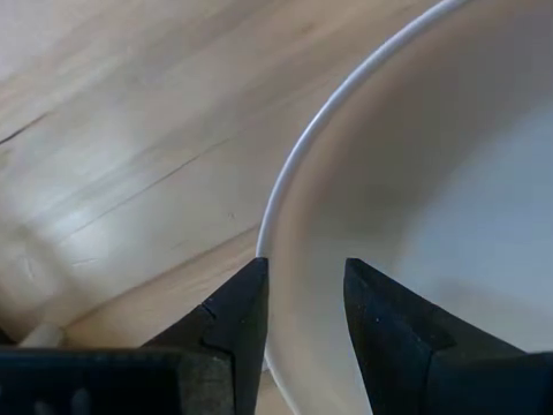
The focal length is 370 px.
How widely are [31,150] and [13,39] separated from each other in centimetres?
3.3

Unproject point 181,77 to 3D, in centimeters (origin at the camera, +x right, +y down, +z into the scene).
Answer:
(-2.8, -3.8, 11.0)

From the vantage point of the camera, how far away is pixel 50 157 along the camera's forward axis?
0.120 metres

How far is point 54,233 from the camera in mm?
130

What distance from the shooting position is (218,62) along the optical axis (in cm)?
10.8

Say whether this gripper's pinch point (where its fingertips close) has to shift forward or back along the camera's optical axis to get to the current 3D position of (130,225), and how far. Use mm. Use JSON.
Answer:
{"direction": "forward", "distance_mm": 19}

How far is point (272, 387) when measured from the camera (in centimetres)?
15.6

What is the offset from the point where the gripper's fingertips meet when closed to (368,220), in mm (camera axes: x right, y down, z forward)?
(19, -16, 8)

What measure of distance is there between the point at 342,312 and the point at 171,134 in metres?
0.084

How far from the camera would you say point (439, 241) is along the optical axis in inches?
4.67

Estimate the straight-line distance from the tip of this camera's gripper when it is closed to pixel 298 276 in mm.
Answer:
16

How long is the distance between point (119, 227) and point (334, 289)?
0.255 feet

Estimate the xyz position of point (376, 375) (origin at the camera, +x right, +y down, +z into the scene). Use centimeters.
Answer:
(2.2, 3.7, 8.1)

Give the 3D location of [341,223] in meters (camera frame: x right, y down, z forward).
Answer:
(0.021, 0.005, 0.119)

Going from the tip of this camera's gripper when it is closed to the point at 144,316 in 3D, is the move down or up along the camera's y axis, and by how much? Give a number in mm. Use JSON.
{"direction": "down", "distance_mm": 22}

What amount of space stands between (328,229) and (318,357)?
0.053 metres

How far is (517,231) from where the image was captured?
4.56 inches

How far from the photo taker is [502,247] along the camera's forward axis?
11.8 centimetres

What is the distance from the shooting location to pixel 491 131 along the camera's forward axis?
10.5 cm

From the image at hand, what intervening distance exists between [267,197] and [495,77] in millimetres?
73

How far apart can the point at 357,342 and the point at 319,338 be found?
0.154ft

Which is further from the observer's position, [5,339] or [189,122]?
[5,339]

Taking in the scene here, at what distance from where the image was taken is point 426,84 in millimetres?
101

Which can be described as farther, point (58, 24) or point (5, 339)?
point (5, 339)

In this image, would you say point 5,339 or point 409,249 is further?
point 5,339
